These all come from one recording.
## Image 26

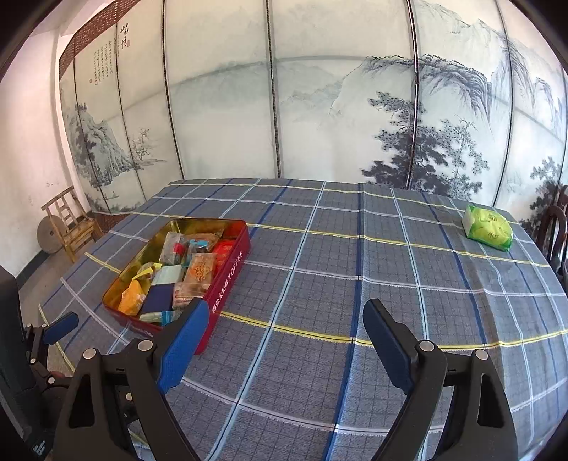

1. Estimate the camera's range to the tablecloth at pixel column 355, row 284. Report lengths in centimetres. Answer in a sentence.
The z-distance from the camera to the tablecloth at pixel column 355, row 284 is 31.3 cm.
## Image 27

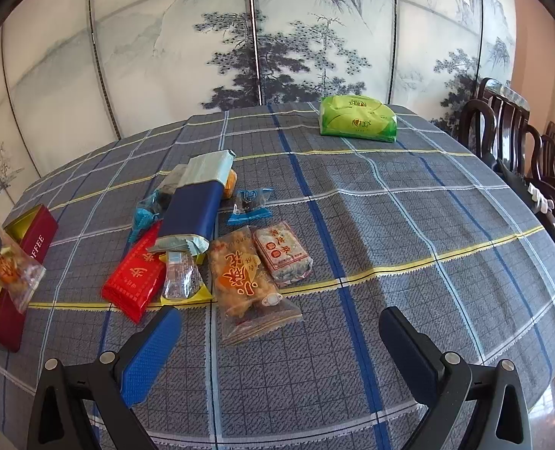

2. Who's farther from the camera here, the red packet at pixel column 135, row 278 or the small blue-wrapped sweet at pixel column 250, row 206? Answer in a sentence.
Ranking the red packet at pixel column 135, row 278 and the small blue-wrapped sweet at pixel column 250, row 206 by depth, the farther comes out as the small blue-wrapped sweet.
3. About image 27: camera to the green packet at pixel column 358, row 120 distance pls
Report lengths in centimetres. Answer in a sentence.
The distance from the camera to the green packet at pixel column 358, row 120 is 34.8 cm.
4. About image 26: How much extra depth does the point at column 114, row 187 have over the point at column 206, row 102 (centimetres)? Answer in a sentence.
The point at column 114, row 187 is farther from the camera than the point at column 206, row 102 by 50.7 cm.
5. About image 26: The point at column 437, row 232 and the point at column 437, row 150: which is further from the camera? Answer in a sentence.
When the point at column 437, row 232 and the point at column 437, row 150 are compared by camera distance, the farther is the point at column 437, row 150.
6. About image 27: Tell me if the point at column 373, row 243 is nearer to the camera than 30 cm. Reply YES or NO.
YES
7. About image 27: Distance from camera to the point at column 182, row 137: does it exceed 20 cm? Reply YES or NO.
YES
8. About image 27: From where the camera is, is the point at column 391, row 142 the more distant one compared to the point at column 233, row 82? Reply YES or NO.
NO
